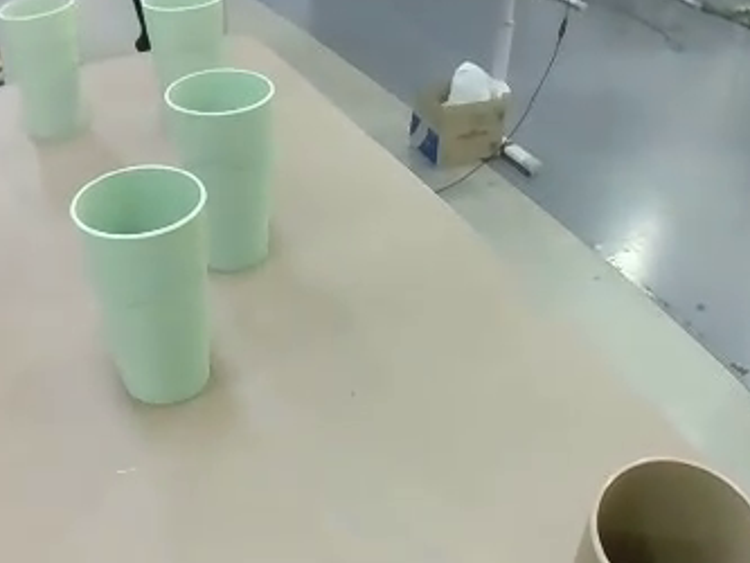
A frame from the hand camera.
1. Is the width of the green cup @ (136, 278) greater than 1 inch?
yes
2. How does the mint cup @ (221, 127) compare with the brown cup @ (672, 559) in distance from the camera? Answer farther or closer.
farther
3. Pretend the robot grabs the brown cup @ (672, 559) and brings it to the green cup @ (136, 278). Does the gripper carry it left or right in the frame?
left
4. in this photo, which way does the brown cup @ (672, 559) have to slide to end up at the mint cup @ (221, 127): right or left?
left
